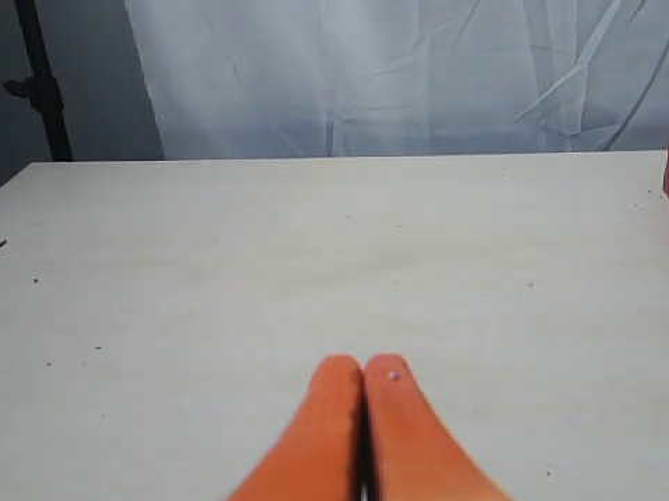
### How far does the black stand pole lie from the point of view of this shot?
72.2 cm

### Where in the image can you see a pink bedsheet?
I don't see a pink bedsheet.

### What's the range from the camera to the spot at (230, 242)?
55.7 cm

